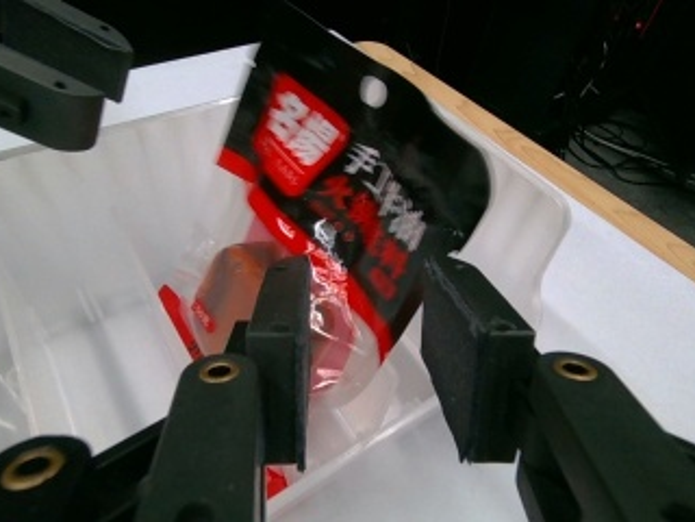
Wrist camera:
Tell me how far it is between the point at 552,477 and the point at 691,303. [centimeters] 28.0 centimetres.
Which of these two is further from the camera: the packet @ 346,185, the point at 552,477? The packet @ 346,185.
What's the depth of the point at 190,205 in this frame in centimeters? 22.5 centimetres.
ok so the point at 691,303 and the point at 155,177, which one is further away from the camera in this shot The point at 691,303.
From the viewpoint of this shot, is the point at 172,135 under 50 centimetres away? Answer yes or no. Yes.
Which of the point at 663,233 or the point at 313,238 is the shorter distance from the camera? The point at 313,238.
